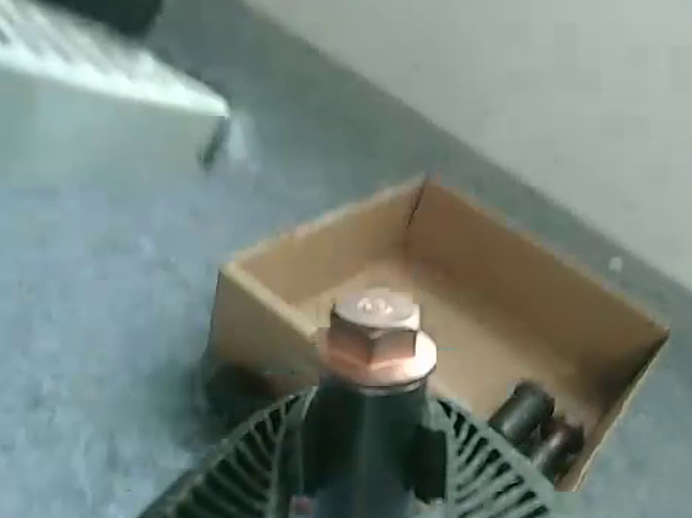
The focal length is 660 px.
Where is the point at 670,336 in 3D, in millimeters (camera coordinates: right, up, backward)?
(200, -48, -392)

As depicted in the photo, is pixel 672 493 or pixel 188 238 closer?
pixel 672 493

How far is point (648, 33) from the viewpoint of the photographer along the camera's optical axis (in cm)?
41.9

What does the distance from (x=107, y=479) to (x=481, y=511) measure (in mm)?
182

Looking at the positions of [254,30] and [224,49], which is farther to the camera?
[254,30]

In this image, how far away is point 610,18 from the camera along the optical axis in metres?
0.434

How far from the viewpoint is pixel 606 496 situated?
0.278 metres

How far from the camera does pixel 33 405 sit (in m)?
0.253

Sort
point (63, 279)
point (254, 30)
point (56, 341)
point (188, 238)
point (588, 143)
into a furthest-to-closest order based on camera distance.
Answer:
point (254, 30), point (588, 143), point (188, 238), point (63, 279), point (56, 341)

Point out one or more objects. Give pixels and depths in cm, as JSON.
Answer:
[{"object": "black sleeve", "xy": [362, 473], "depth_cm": 10.6}, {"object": "bolt", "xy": [376, 335], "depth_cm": 9.8}]

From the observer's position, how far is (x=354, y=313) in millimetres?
101

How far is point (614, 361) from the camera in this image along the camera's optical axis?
1.070 ft

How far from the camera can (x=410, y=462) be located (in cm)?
10.9

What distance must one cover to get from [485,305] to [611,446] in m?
0.101

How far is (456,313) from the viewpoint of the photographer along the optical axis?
0.357 metres

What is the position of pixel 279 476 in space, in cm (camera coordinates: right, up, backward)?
(-1.0, -3.2, -9.9)

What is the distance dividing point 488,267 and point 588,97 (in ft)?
0.597

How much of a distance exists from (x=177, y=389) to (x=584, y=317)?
7.85 inches
